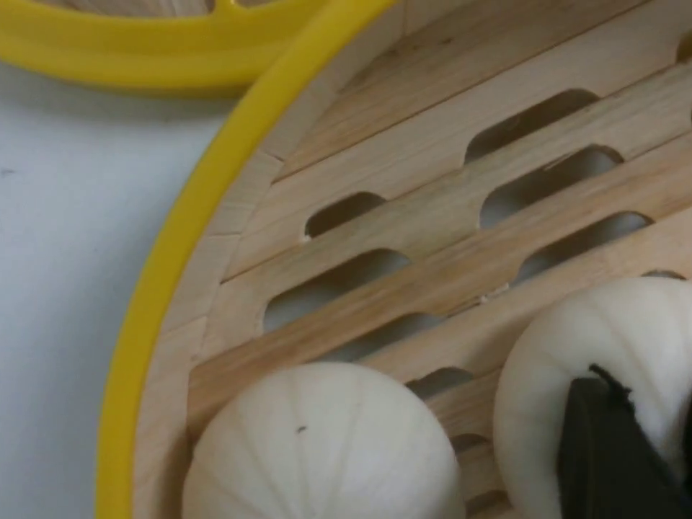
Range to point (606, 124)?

13.7 centimetres

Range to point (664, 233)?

13.6 centimetres

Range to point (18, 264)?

17.1 centimetres

